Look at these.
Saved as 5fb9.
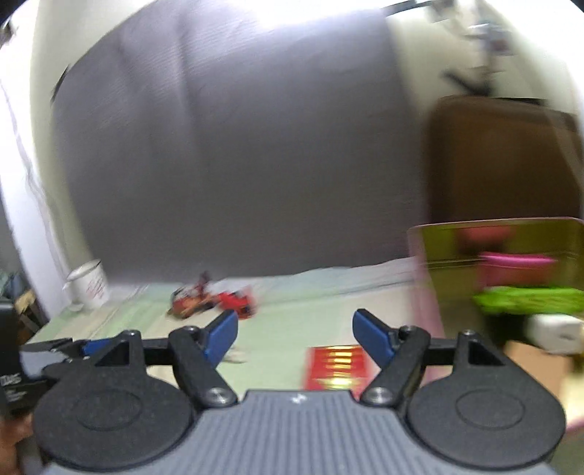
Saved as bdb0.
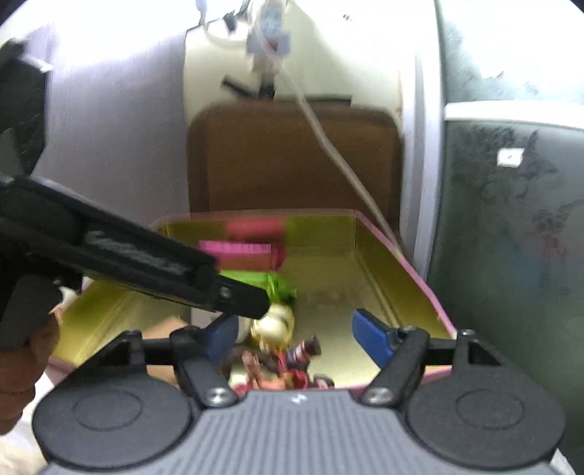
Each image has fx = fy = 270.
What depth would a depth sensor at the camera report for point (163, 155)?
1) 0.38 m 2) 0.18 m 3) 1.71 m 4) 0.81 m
1)
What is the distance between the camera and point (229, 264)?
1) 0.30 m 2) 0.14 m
1)
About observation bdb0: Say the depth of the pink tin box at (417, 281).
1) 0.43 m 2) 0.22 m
2)
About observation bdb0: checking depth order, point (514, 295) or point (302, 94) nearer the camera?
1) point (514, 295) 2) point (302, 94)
1)
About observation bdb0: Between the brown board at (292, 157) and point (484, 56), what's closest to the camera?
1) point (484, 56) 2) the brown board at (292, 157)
1)
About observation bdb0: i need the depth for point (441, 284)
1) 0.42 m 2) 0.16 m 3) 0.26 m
1)
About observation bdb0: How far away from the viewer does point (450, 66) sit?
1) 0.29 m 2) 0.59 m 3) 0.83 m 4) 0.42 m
1)
